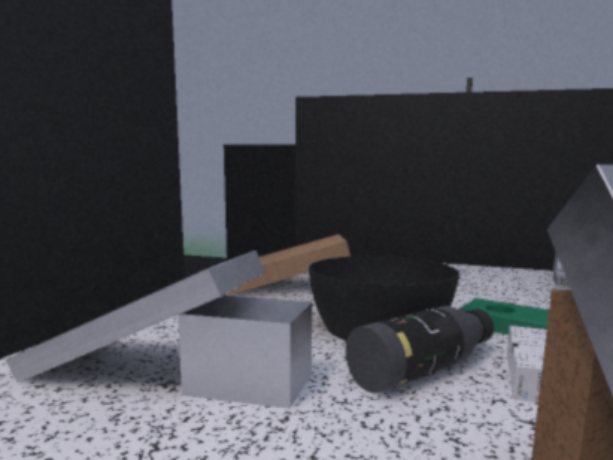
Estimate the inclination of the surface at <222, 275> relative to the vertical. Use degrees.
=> 25
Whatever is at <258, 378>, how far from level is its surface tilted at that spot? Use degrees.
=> 90
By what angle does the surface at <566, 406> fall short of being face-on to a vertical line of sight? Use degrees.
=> 90
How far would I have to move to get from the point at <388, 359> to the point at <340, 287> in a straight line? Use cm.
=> 11
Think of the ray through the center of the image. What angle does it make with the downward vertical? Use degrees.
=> 84
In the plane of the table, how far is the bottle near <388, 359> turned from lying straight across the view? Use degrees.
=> 35
